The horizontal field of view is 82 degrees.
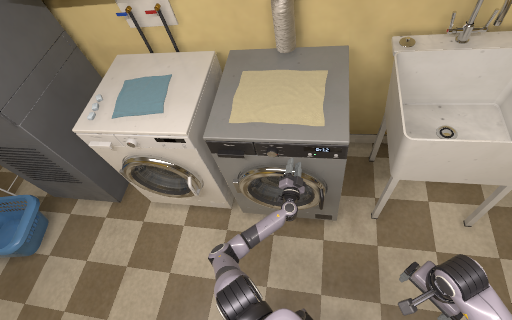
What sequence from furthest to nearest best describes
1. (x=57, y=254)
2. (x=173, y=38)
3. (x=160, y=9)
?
(x=57, y=254) > (x=173, y=38) > (x=160, y=9)

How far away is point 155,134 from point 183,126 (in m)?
0.137

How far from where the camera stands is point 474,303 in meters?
0.483

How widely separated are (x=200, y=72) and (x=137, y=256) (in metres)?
1.254

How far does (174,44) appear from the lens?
1598mm

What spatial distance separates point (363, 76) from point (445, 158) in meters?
0.673

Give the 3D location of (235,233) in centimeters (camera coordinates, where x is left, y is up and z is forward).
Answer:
(13.1, -47.1, 189.9)

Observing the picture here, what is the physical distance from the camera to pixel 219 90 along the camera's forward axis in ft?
4.581

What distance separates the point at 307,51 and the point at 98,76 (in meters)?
1.347

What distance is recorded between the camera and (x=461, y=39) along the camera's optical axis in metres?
1.273

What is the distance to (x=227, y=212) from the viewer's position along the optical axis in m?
1.988

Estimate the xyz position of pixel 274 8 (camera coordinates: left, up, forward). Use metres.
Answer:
(-0.080, 0.652, 1.275)

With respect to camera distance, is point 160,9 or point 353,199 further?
point 353,199

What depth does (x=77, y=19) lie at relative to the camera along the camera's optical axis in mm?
1603

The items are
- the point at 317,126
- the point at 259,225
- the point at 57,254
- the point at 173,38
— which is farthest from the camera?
the point at 57,254

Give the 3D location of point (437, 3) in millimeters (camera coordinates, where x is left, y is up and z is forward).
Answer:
(-760, 656, 1241)

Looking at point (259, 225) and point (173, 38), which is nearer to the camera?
point (259, 225)

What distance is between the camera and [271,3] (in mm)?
1276

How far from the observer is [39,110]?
60.08 inches

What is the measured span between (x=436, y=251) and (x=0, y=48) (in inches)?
94.36

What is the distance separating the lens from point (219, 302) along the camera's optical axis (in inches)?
26.93

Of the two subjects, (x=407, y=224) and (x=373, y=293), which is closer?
(x=373, y=293)

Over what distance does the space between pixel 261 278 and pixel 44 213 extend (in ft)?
5.686
